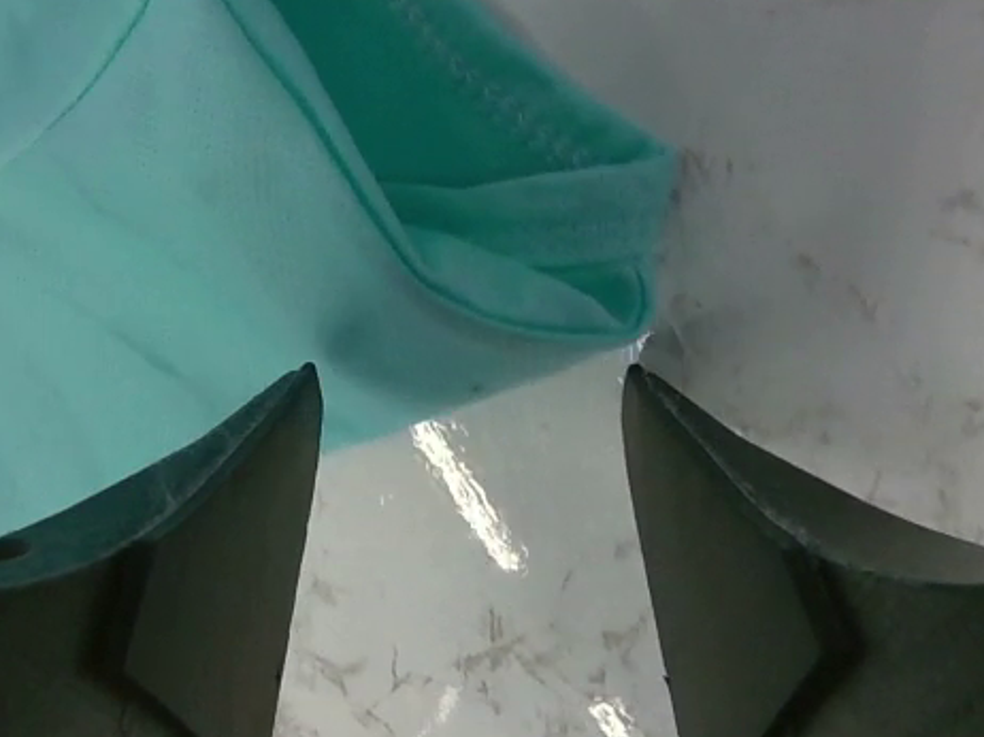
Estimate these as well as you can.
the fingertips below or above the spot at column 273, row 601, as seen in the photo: above
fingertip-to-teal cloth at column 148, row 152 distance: 3.0 inches
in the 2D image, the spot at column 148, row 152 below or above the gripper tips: above
